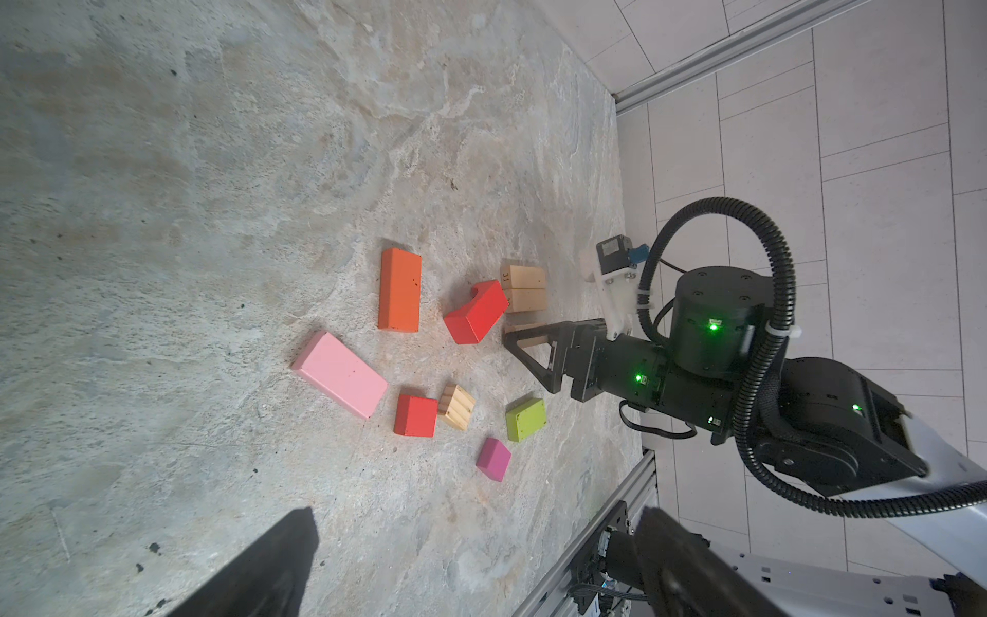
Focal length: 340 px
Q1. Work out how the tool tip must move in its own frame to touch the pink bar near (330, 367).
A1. left: 9.3 cm, down: 3.5 cm, forward: 13.2 cm

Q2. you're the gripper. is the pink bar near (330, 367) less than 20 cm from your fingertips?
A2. yep

